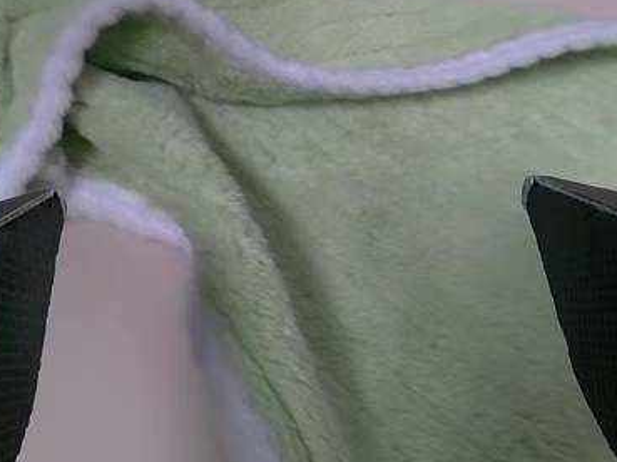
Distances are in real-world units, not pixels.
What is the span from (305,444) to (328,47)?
0.129 metres

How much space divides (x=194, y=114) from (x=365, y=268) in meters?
0.070

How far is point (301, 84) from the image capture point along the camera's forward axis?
201 millimetres

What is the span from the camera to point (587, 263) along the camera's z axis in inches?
3.58

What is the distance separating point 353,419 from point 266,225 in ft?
0.179

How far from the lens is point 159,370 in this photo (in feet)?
0.487

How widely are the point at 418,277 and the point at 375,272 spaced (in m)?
0.011

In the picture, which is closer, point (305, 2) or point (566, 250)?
point (566, 250)

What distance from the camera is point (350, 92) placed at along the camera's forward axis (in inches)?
8.02

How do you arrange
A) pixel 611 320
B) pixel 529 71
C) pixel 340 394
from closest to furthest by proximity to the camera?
pixel 611 320
pixel 340 394
pixel 529 71

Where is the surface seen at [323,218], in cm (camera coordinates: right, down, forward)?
(0.4, -0.4, 17.7)

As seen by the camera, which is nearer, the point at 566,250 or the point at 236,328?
the point at 566,250

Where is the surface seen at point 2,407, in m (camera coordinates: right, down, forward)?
(-0.035, 0.020, 0.073)

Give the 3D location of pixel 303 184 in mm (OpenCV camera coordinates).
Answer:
(-2, -13, 184)

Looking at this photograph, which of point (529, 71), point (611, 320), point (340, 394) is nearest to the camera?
point (611, 320)

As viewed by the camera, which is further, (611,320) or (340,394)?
(340,394)

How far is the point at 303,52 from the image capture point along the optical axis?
214 millimetres

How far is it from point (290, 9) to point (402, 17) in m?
0.039

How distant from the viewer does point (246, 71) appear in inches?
7.74

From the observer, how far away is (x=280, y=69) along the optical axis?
200 millimetres

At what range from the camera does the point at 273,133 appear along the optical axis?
0.194 m

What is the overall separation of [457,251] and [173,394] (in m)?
0.079

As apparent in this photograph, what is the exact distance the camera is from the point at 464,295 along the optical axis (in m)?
0.166
